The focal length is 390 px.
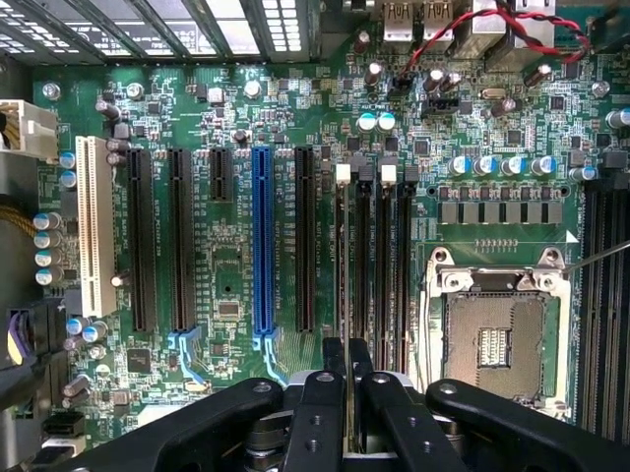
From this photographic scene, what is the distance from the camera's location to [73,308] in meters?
0.192

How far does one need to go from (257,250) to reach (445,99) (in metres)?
0.114

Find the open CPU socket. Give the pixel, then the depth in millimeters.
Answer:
(491, 333), 195 millimeters

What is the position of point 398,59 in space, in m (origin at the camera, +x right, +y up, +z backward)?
(0.041, 0.088, -0.188)

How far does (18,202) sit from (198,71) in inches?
4.28

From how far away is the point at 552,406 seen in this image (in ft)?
0.646

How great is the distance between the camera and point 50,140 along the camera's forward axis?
0.608ft

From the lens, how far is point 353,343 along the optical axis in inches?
6.01

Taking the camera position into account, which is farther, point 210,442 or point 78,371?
point 78,371

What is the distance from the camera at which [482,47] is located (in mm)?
175

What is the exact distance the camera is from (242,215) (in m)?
0.195

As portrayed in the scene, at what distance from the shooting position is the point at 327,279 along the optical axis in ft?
0.642

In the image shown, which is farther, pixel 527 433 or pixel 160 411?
pixel 160 411

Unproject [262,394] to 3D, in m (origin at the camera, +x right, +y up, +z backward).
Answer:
(-0.014, -0.040, -0.100)

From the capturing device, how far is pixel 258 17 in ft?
0.477

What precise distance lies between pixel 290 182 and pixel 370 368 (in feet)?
0.332

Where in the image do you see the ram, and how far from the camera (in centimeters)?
(344, 256), 18.9 centimeters

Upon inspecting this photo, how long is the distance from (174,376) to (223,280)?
5.7 cm
